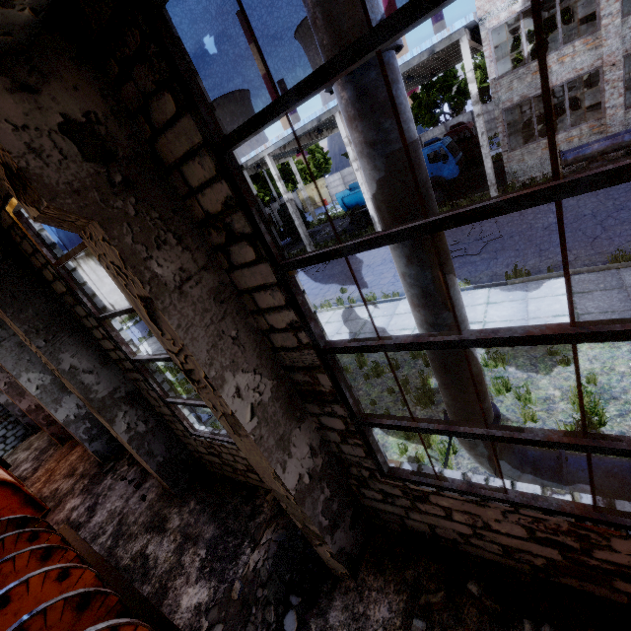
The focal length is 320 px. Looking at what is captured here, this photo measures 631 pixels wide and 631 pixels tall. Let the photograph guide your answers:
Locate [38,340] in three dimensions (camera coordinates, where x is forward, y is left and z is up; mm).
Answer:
(5477, 4801, -436)

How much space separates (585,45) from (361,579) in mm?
21336

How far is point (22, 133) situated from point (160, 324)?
5.17 feet

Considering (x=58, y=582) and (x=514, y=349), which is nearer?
(x=58, y=582)

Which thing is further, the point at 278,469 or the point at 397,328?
the point at 397,328

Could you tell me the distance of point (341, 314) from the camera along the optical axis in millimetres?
13219

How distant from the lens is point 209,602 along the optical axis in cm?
508

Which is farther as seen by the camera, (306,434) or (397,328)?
(397,328)

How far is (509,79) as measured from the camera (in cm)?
1552

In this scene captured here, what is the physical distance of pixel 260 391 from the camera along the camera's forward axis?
11.3 ft

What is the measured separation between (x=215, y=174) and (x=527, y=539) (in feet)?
15.7

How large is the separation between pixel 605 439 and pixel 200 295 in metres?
3.55

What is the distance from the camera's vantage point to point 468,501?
3490 mm

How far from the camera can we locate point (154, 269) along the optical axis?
8.75ft

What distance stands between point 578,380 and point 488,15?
17.7m

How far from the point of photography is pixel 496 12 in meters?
14.5

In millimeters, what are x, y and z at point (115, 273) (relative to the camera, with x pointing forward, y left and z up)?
(2672, 1691, 355)

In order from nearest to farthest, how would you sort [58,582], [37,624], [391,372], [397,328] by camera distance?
[37,624], [58,582], [391,372], [397,328]

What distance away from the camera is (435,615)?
377cm

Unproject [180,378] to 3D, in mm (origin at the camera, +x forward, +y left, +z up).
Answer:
(14664, 6255, -2910)

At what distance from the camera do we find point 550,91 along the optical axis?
32531 mm

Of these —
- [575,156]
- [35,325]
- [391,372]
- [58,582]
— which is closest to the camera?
[58,582]

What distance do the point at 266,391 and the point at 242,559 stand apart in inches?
154
